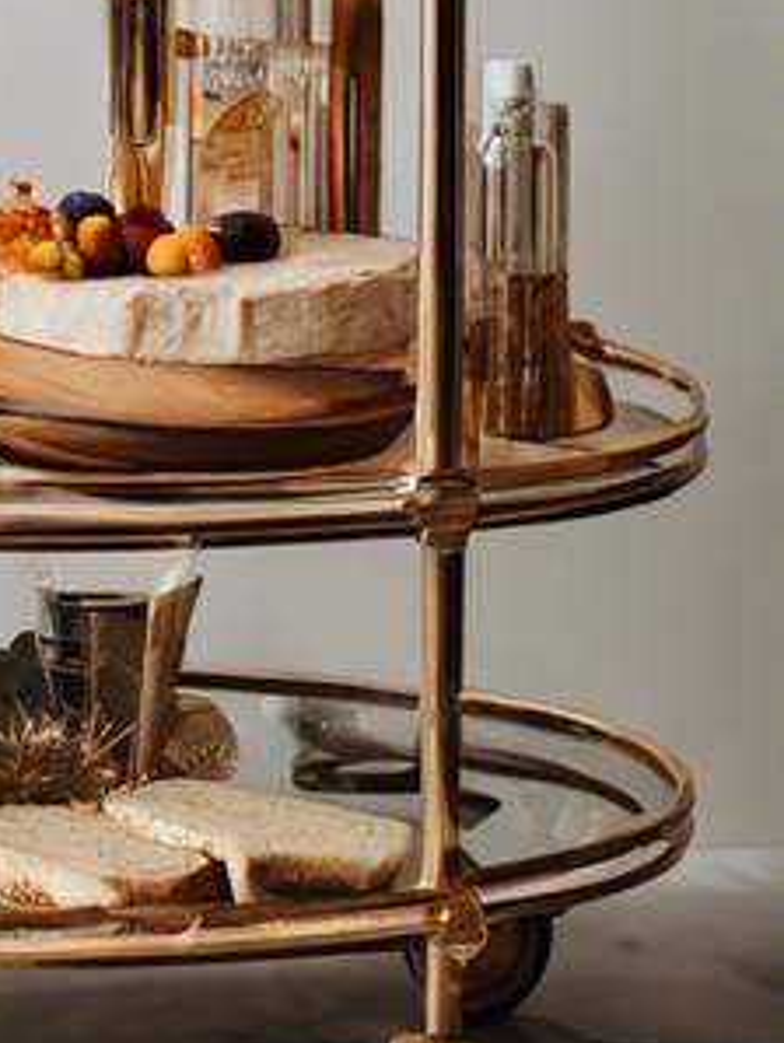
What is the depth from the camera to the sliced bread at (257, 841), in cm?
255.9
